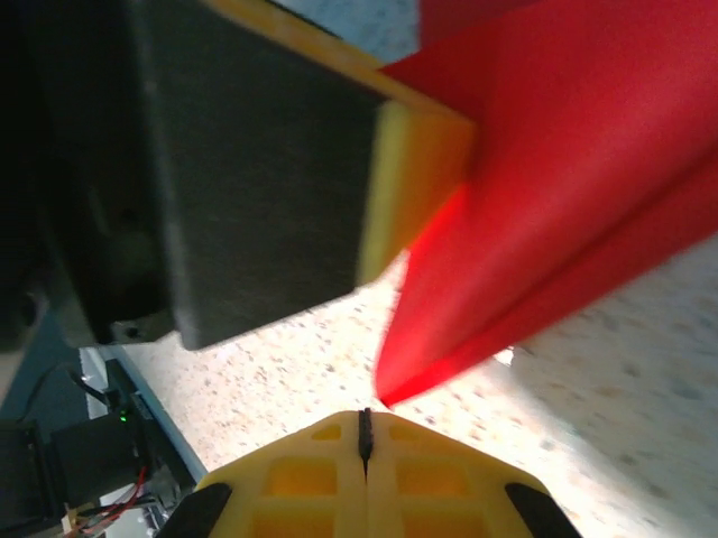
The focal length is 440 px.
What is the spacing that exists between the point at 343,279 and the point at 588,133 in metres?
0.049

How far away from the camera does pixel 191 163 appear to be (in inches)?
2.36

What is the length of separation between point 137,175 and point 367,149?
0.035m

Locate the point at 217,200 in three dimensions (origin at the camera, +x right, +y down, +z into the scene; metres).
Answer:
(-0.021, -0.011, 0.065)

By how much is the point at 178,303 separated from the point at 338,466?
0.038m

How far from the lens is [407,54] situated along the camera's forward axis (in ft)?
0.357

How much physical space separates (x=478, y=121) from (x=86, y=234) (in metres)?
0.077

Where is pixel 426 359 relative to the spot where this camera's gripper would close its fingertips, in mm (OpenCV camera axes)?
(15, -13, 19)

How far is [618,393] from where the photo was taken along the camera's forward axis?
3.32 inches

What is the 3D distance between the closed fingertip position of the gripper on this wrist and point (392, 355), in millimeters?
31

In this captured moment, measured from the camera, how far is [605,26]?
7.0 cm

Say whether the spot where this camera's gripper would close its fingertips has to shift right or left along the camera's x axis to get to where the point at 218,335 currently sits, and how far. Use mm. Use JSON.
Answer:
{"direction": "left", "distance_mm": 28}

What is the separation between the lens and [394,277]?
12.6cm

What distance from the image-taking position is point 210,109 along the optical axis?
56 millimetres

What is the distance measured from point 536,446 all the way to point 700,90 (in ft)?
0.250

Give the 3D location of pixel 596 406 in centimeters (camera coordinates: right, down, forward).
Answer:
(4.8, 2.7, 8.8)

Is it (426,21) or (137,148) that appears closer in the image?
(137,148)

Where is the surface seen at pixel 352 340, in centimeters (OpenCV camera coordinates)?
(-0.3, 2.2, 14.5)

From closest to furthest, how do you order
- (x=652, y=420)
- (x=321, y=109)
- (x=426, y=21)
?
1. (x=321, y=109)
2. (x=652, y=420)
3. (x=426, y=21)

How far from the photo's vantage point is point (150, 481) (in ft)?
1.193

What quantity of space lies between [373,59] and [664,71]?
5.6 cm

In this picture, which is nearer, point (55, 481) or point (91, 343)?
point (91, 343)

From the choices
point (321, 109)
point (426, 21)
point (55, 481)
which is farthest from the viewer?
point (55, 481)

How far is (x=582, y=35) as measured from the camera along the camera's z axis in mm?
73

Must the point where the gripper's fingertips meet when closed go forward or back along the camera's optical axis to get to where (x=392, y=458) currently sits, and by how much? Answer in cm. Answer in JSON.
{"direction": "back", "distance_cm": 2.4}

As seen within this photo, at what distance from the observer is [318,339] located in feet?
0.525
